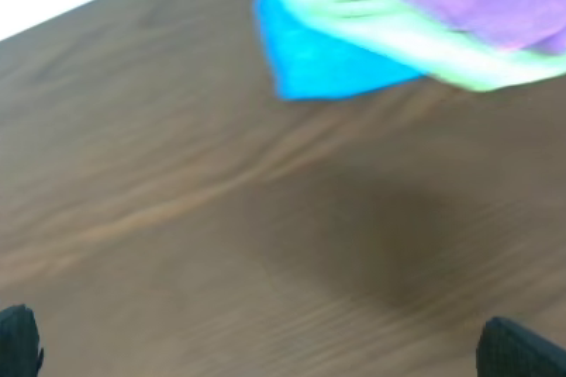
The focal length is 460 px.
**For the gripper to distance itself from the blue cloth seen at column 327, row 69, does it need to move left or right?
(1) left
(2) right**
1

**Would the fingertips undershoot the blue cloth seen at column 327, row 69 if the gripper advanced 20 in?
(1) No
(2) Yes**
1

